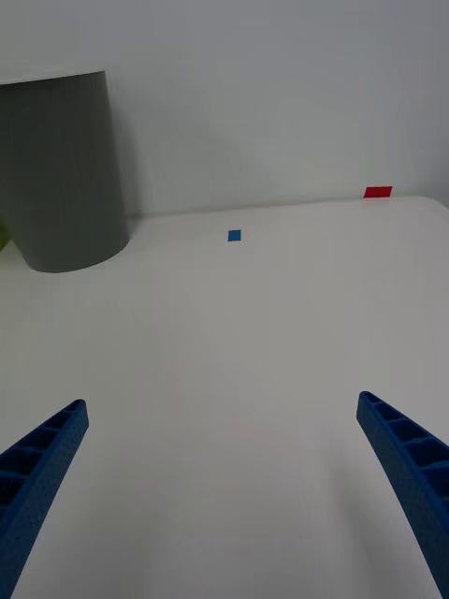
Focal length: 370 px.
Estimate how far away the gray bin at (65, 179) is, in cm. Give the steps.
Actual size ≈ 24.5 cm
Edges: (44, 79), (70, 270)
Size in the image = sqrt((70 - 44)^2 + (270 - 79)^2) = 193 px
Distance = focal length * actual size / size in the image = 370 * 24.5 / 193 = 47.0 cm
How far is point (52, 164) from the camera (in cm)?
45.6
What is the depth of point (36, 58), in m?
0.55
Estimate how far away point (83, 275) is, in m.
0.53
